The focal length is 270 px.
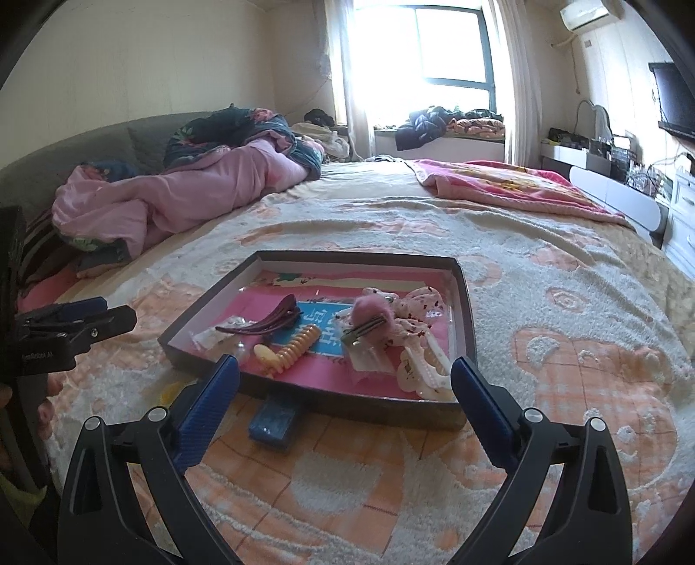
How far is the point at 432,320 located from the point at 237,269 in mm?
272

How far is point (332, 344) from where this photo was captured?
0.868 feet

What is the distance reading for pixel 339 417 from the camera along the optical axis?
190 mm

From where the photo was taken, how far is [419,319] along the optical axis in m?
0.23

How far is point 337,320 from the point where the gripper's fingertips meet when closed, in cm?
11.4

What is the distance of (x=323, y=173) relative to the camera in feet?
4.33

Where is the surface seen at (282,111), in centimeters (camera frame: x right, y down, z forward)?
(-69.7, -193.7, 246.0)

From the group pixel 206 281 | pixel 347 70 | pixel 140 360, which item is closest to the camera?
pixel 140 360

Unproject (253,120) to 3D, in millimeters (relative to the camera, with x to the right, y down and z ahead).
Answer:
(-473, -860, 1140)

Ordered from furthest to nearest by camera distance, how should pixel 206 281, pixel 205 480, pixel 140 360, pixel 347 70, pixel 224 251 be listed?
1. pixel 347 70
2. pixel 224 251
3. pixel 206 281
4. pixel 140 360
5. pixel 205 480

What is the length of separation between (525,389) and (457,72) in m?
3.58

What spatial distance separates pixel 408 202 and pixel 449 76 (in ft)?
10.03

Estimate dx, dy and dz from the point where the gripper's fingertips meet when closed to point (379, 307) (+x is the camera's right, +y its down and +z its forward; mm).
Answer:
(27, -19, 84)

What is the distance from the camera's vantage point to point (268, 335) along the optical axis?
0.28 meters

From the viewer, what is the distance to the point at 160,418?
0.06 metres

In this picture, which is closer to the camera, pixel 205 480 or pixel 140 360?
pixel 205 480

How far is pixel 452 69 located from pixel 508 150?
1.32 m

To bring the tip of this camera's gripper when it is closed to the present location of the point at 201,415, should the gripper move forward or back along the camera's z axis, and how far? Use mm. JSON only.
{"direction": "back", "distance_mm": 56}

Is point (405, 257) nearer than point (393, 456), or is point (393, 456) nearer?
point (393, 456)

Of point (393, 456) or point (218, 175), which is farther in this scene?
point (218, 175)

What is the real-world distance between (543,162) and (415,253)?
2.76m

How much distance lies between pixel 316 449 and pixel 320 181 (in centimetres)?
115.1

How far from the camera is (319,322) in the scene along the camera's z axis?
0.29 metres

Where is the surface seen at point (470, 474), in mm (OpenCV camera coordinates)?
(86, 130, 134)

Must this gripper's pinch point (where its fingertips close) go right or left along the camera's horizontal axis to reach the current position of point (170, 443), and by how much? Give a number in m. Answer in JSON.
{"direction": "left", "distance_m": 0.054}

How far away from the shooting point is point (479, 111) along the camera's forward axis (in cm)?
217.9

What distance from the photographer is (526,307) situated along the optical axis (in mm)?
280
